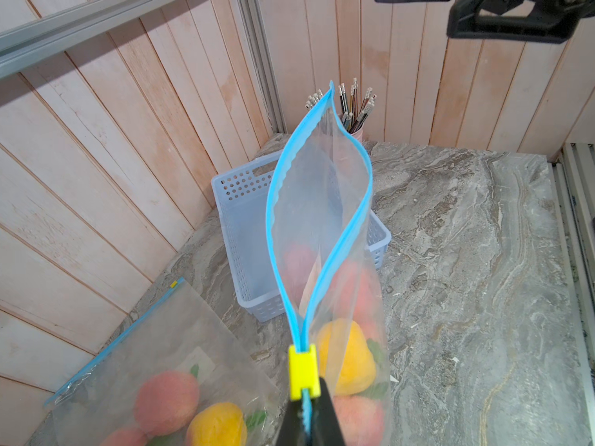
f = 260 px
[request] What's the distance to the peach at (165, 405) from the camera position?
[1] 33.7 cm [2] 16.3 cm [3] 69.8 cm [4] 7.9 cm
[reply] [1]
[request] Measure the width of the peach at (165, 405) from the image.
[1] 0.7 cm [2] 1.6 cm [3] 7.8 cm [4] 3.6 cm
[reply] [3]
